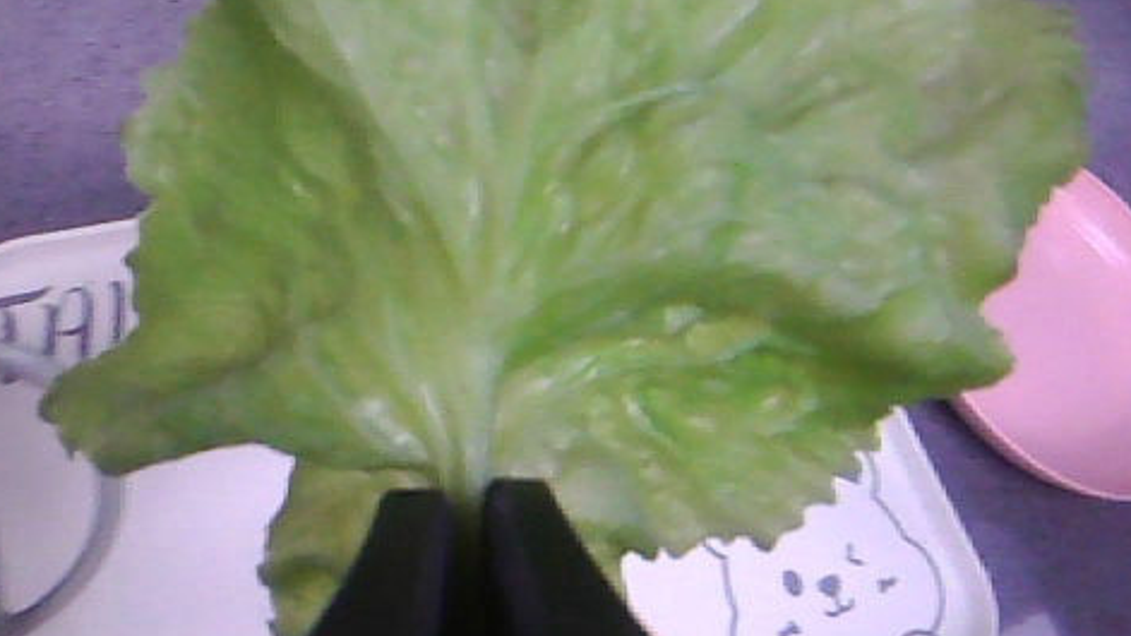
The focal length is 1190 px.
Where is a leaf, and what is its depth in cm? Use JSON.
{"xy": [606, 102], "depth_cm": 13.0}
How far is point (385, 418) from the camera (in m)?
0.122
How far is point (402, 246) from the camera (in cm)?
12.5
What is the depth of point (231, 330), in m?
0.131
